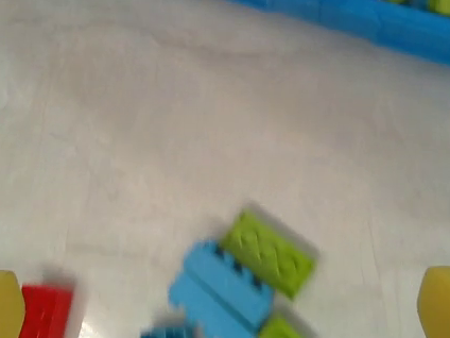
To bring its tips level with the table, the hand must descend 22.0 centimeters.
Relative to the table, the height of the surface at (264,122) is 0.0 centimeters.
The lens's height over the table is 31.7 centimeters.
